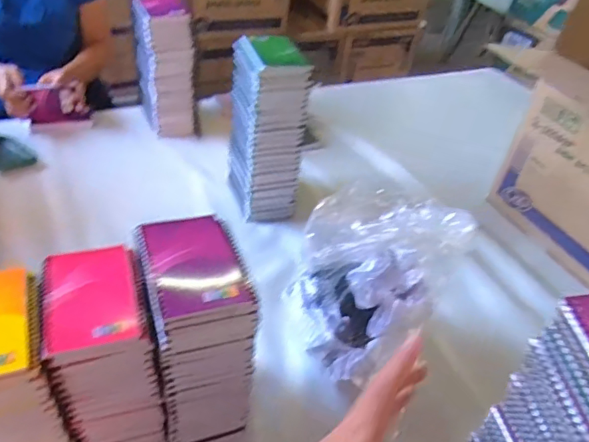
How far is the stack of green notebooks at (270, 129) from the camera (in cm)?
86.0
